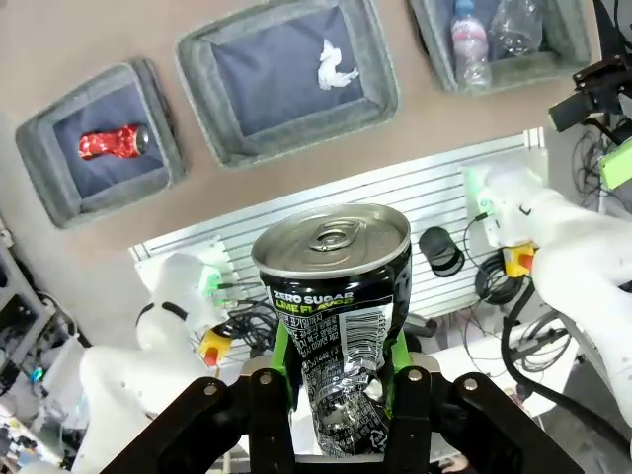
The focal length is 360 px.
What's the z-distance of the spot at (437, 114) from the camera?
=> 55.9 centimetres
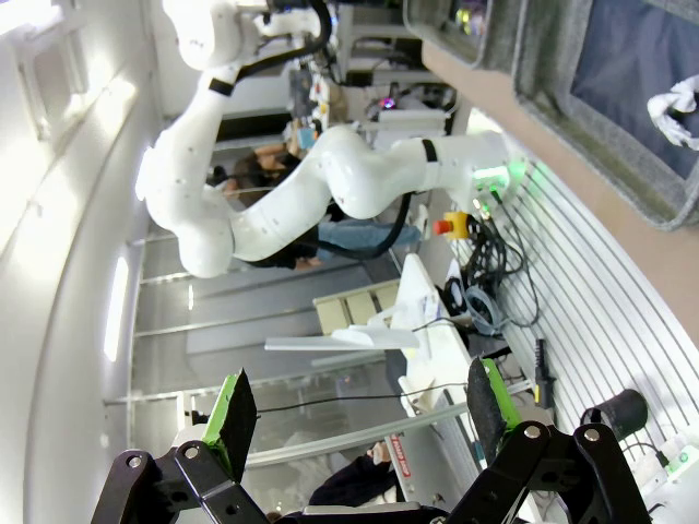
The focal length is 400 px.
What's the z-distance of the spot at (422, 400) from the camera?
=> 112.9 centimetres
